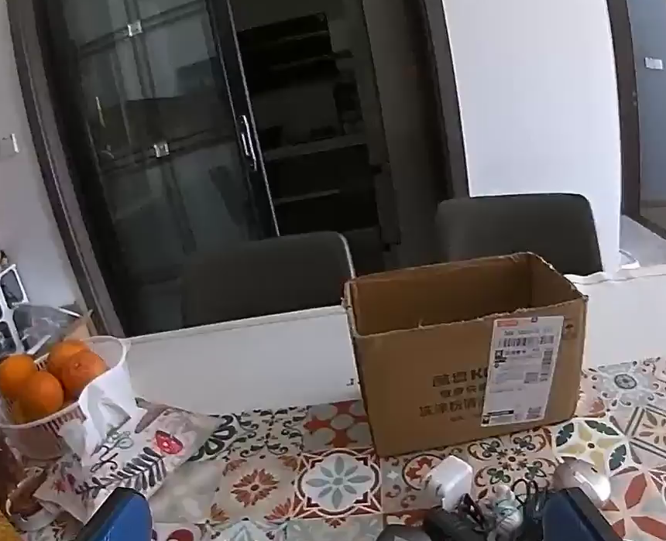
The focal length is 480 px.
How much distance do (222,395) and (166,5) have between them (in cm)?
153.7

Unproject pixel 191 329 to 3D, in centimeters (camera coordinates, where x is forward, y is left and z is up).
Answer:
(90.8, 27.9, -11.0)

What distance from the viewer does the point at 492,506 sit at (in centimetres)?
38.3

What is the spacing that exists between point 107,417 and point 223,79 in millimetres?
1433

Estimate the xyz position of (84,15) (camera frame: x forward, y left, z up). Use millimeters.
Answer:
(1515, 972, 1065)

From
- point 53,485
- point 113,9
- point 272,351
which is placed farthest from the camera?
point 113,9

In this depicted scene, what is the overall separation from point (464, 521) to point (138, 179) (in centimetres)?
177.5

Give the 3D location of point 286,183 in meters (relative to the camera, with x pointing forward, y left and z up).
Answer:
(2.139, 0.211, 0.397)

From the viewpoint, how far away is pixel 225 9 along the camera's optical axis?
4.970 ft

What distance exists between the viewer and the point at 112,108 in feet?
5.480

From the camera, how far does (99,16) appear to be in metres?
1.521

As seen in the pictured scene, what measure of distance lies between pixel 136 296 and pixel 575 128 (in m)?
1.873

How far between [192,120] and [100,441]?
145.4 cm

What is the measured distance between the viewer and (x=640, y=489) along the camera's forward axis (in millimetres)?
355

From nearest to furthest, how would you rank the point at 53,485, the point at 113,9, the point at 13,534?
the point at 13,534
the point at 53,485
the point at 113,9

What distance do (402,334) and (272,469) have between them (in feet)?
0.723

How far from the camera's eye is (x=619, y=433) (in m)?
0.435

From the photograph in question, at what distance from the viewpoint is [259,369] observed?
0.711 meters

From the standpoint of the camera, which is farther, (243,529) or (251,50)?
(251,50)

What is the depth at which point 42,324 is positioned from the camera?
171.6 cm

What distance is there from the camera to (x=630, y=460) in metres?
0.394

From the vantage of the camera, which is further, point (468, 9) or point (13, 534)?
point (468, 9)

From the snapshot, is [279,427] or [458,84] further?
[458,84]
